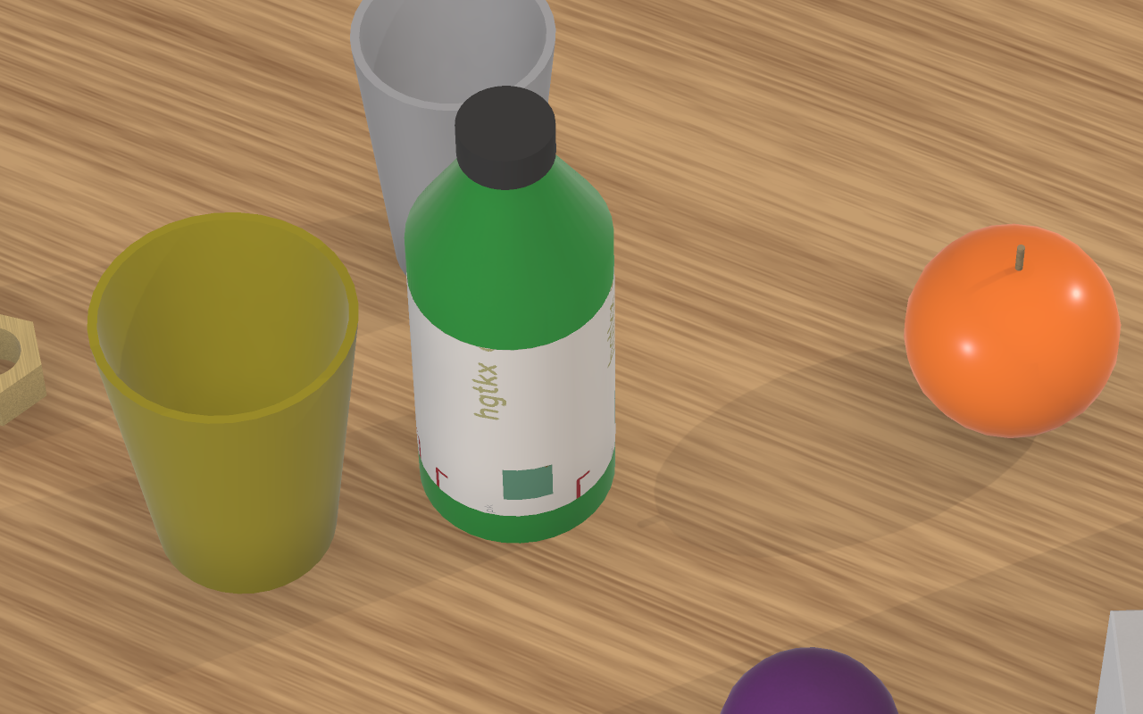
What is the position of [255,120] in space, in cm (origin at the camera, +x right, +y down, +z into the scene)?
(-11.0, -8.3, 150.9)

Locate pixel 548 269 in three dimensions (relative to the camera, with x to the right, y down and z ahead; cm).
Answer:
(-0.7, -2.6, 130.0)

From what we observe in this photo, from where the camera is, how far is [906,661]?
1364 millimetres

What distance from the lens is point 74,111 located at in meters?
1.51

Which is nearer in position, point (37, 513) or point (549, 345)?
point (549, 345)

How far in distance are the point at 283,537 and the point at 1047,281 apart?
0.26 metres

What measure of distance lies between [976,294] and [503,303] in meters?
0.17

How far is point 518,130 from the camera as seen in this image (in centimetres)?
128.0

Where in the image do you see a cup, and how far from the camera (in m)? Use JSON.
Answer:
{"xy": [231, 353], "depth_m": 1.383}

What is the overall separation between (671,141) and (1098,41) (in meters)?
0.16

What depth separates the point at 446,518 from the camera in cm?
140.0

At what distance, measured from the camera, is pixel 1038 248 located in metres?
1.39

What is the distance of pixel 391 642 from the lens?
1.37 metres

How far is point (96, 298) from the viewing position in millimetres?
1323

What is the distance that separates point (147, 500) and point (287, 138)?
0.19 m

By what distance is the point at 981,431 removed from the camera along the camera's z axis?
4.592 feet

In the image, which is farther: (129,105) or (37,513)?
(129,105)

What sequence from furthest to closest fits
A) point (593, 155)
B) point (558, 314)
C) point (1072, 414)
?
1. point (593, 155)
2. point (1072, 414)
3. point (558, 314)
